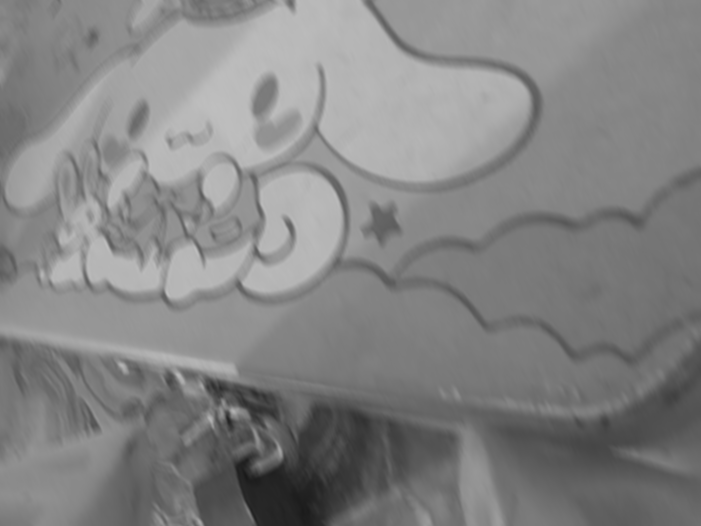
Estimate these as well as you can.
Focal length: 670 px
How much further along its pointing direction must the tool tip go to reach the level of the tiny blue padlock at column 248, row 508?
approx. 3 centimeters
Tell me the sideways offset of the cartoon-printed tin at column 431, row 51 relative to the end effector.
2 centimeters right
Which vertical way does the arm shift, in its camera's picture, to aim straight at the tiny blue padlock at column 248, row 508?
down
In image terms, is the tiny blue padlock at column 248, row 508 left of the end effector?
yes
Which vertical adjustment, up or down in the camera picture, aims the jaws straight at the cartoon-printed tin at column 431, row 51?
up
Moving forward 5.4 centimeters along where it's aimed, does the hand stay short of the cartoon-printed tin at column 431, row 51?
no
